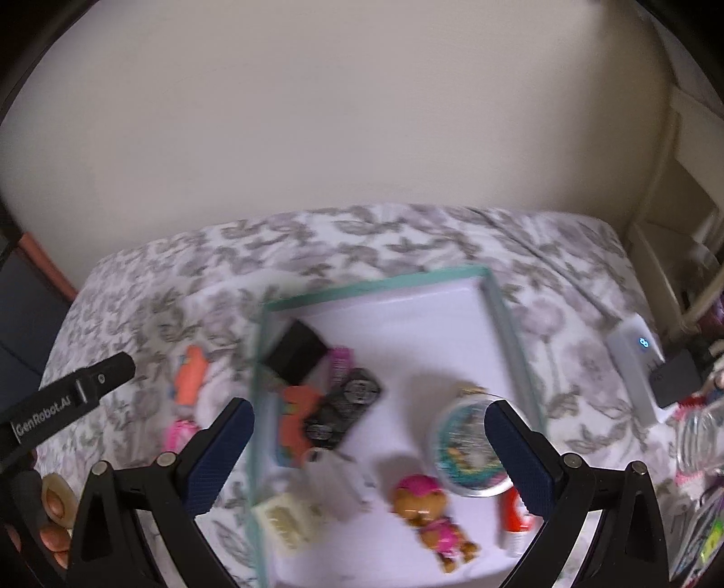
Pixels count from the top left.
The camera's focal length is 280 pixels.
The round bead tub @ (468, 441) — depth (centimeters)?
approximately 15.7 centimeters

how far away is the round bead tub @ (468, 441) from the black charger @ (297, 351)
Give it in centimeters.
approximately 14.7 centimeters

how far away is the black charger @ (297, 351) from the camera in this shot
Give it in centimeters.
approximately 22.1 centimeters

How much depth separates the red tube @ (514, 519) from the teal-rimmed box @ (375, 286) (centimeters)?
approximately 12.5 centimeters

